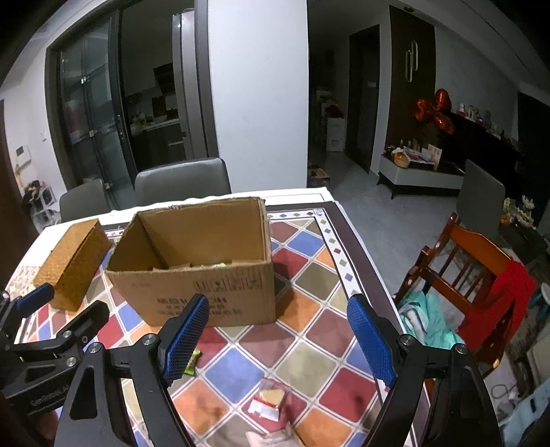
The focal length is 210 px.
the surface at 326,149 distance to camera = 324.7 cm
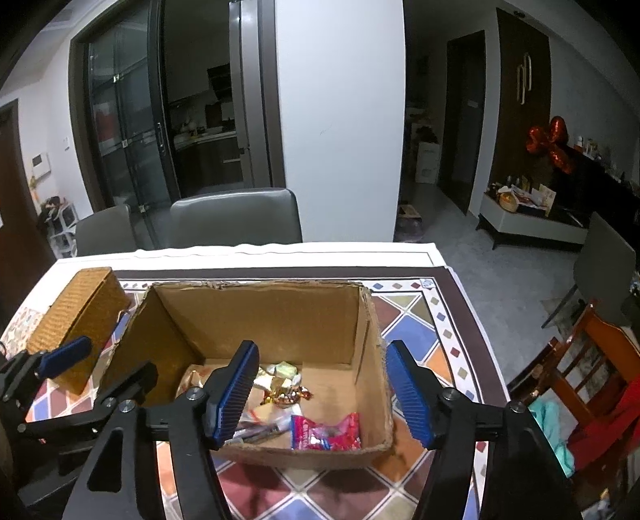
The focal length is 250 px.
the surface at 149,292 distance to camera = 22.0 cm
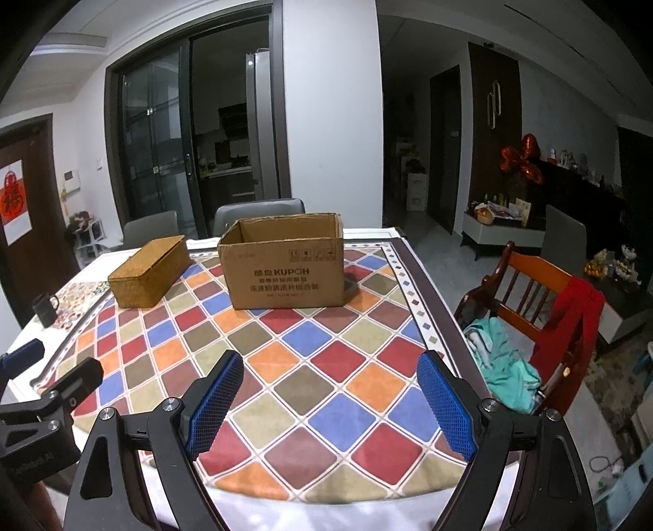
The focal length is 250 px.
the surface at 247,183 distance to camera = 328.8 cm
